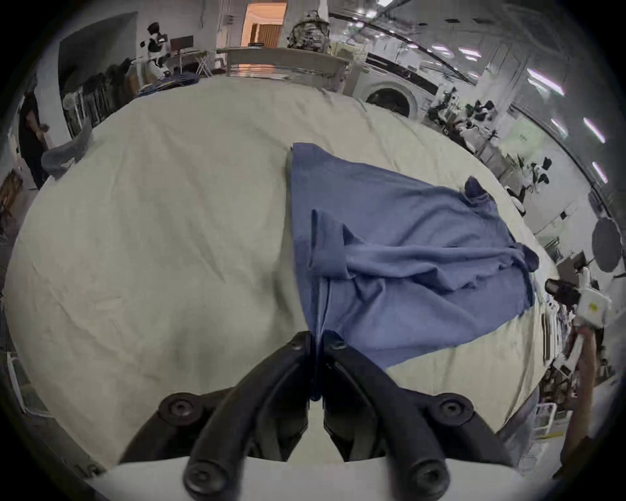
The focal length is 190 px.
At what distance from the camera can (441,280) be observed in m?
0.201

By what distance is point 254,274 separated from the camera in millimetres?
163

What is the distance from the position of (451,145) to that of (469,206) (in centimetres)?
58.6

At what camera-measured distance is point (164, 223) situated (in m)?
0.158

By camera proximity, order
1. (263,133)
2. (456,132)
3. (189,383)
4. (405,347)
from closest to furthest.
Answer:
(189,383)
(405,347)
(263,133)
(456,132)

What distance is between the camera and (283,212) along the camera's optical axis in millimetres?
202

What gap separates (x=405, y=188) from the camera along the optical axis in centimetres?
27.5

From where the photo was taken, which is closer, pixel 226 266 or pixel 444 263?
pixel 226 266

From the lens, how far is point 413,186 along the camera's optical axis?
0.936ft

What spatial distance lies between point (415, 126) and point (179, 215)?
0.865 m

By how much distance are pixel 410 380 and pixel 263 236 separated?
224mm

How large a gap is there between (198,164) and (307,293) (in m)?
0.226

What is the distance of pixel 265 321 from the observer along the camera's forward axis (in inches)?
5.77

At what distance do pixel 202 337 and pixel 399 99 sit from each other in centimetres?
161.7

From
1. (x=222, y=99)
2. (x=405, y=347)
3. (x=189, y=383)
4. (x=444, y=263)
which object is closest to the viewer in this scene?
(x=189, y=383)

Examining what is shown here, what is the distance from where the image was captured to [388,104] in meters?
1.026

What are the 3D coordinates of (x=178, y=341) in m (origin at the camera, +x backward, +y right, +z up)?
(-0.117, -0.113, -0.076)

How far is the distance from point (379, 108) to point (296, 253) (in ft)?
2.691

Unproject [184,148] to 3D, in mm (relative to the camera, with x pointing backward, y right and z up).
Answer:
(-218, -205, 163)

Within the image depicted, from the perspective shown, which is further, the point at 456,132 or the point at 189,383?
the point at 456,132

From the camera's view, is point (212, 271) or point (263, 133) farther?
point (263, 133)

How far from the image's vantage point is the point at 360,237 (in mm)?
189

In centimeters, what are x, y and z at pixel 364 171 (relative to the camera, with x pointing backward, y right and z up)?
(-25.6, 7.6, 12.0)
